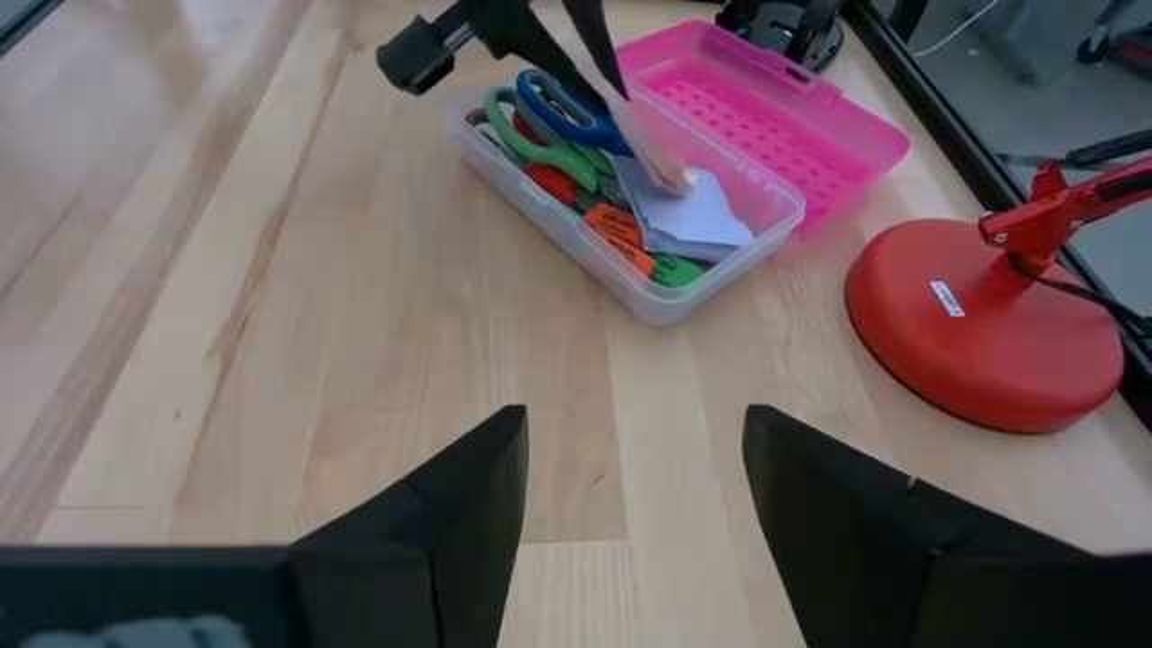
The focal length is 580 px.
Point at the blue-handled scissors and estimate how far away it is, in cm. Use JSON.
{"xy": [582, 125], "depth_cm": 37.7}
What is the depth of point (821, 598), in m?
0.079
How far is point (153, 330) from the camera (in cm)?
28.7
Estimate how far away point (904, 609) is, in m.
0.062
